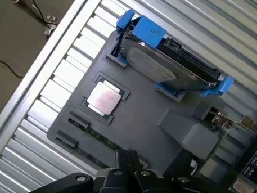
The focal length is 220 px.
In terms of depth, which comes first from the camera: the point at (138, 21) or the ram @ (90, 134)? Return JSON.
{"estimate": "point at (138, 21)"}
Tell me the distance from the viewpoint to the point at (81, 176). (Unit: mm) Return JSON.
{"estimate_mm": 105}
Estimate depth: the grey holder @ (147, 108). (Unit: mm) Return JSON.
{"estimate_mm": 358}
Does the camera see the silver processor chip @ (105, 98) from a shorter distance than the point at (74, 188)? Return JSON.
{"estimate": false}
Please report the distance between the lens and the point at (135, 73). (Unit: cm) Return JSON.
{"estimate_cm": 35}
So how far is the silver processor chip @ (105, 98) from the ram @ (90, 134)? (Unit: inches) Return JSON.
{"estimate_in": 2}
